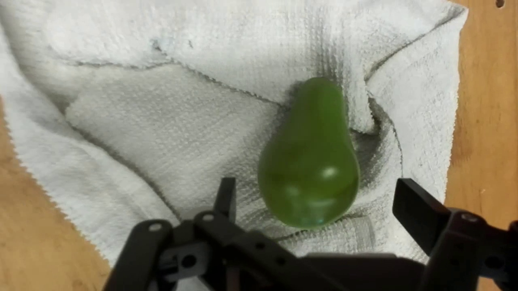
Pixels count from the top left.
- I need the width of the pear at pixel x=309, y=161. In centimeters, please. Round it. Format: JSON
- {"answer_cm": 6}
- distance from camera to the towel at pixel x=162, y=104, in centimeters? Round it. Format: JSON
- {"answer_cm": 19}
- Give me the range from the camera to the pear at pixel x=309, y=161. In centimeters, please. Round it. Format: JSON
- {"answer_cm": 16}
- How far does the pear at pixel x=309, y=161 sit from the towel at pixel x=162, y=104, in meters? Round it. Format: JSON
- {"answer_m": 0.10}
